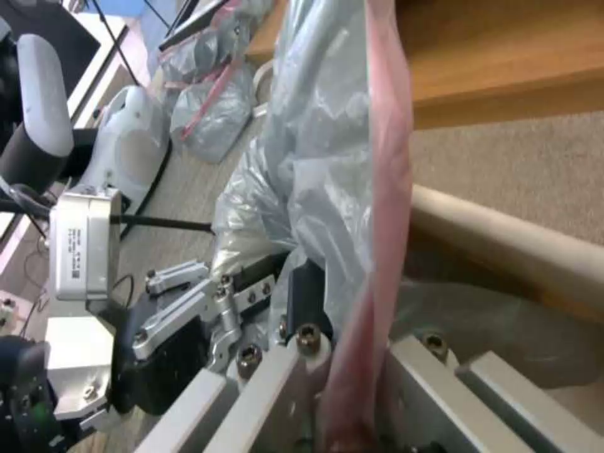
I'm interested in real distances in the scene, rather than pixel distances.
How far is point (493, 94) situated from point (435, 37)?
0.139m

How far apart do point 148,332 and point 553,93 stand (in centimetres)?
50.6

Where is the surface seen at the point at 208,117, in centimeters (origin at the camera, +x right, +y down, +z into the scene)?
(-28.6, -24.7, 93.7)

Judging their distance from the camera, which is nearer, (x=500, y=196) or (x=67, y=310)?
(x=67, y=310)

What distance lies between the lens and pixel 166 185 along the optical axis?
3.977 feet

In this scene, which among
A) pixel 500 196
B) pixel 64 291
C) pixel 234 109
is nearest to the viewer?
pixel 64 291

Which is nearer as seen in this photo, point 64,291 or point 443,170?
point 64,291

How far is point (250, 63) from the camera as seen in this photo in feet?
3.657

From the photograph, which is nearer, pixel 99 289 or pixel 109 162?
pixel 99 289

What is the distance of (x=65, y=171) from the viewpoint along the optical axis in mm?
1119

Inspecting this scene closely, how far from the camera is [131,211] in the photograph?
1204 mm

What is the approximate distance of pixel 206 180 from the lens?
1009 mm

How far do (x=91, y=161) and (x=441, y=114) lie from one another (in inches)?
47.20

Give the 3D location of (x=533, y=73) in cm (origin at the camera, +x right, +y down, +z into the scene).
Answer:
(29.3, -14.3, 38.3)

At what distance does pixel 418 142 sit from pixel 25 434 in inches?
21.62

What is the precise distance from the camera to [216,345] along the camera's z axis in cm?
16.2

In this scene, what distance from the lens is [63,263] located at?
0.483 ft

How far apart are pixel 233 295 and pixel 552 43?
0.460 m

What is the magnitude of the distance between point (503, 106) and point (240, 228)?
0.445 m

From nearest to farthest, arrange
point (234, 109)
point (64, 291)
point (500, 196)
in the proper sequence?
1. point (64, 291)
2. point (500, 196)
3. point (234, 109)

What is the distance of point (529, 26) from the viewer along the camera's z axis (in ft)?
1.348

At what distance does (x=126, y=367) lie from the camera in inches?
5.72

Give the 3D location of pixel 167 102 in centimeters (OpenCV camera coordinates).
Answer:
(-54.8, -37.6, 124.7)
